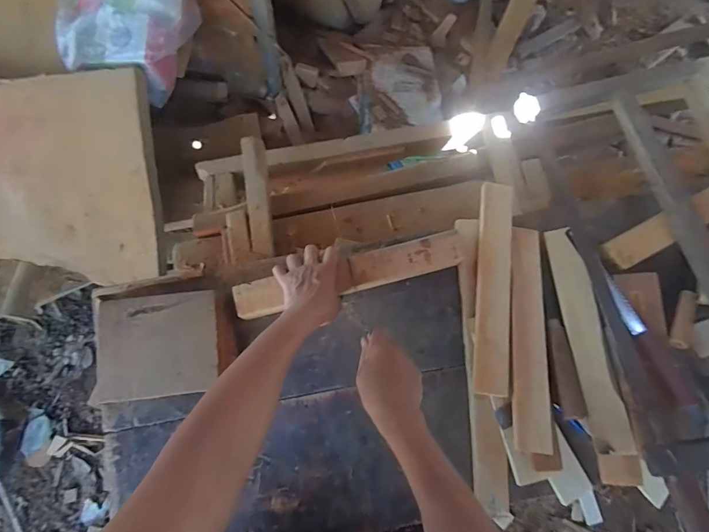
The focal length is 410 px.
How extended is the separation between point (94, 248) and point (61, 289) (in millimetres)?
325

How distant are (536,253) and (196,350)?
20.74 inches

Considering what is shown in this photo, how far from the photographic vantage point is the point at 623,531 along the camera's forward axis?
4.001 ft

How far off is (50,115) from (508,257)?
1145 mm

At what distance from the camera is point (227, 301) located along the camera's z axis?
60.3cm

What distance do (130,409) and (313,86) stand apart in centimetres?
129.9

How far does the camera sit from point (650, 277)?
0.604m

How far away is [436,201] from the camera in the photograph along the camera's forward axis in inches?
29.62

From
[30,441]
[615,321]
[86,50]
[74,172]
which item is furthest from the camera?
[30,441]

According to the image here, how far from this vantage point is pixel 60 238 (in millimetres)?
1086

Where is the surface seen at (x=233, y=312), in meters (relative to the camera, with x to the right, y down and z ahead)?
(-0.180, 0.070, 0.601)

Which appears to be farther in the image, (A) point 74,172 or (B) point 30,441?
(B) point 30,441

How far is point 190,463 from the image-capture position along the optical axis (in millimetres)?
313

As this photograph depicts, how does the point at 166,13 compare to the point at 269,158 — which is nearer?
the point at 269,158

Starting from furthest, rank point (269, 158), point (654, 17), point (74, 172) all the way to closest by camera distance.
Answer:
point (654, 17)
point (74, 172)
point (269, 158)

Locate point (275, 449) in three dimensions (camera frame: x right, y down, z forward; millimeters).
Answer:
(-117, 272, 590)

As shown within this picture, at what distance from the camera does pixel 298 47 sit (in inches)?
61.72

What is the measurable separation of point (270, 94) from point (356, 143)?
2.704 feet

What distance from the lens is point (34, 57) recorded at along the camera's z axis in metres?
1.004

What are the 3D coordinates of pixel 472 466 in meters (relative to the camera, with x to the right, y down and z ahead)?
(0.170, 0.288, 0.583)

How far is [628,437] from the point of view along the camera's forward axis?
0.524 metres

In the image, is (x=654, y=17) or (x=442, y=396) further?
(x=654, y=17)

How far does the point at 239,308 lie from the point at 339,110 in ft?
3.863
